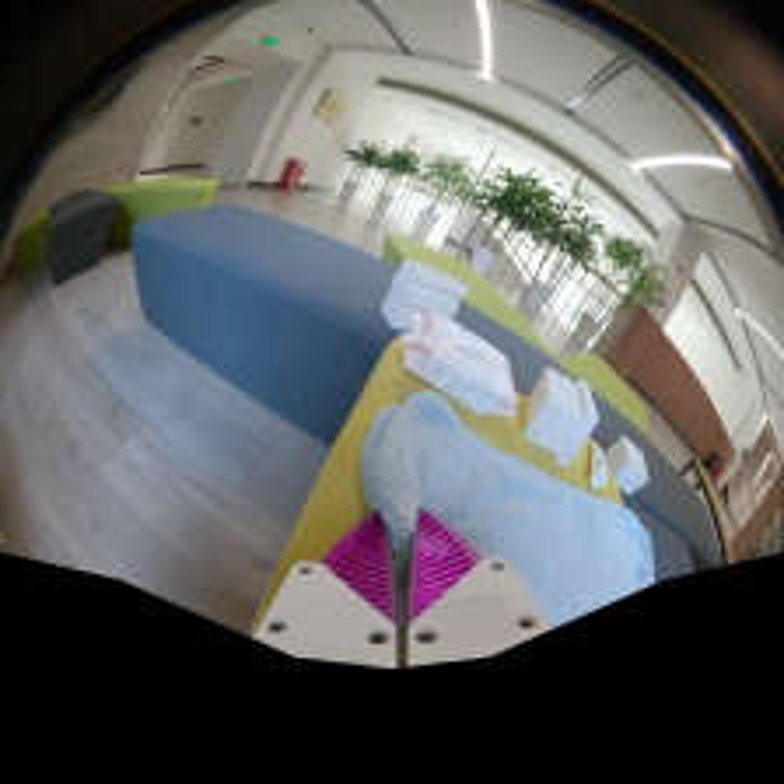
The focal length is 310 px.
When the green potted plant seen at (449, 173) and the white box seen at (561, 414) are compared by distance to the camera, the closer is the white box.
